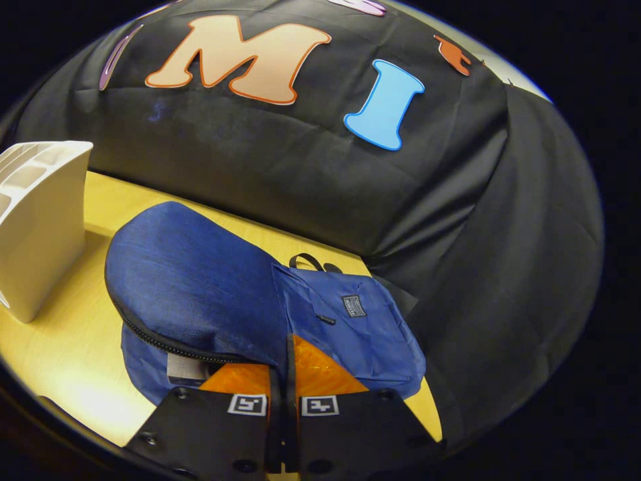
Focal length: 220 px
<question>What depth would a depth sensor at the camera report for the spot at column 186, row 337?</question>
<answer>I'd say 3.1 inches.</answer>
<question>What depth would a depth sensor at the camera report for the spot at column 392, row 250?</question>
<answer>I'd say 26.8 inches.</answer>
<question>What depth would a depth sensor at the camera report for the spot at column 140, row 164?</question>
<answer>I'd say 16.0 inches.</answer>
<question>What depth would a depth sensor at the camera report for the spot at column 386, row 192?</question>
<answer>I'd say 22.1 inches.</answer>
